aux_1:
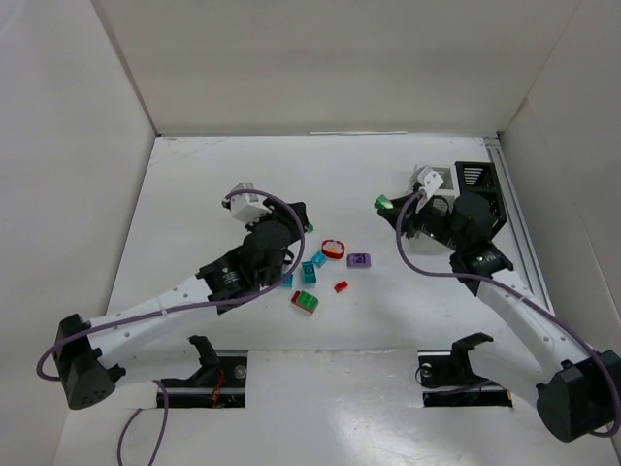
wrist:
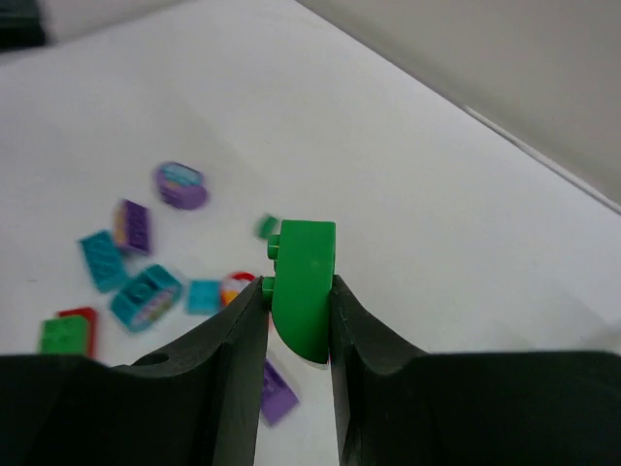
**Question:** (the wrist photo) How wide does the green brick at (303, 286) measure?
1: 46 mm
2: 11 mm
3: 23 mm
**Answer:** 3

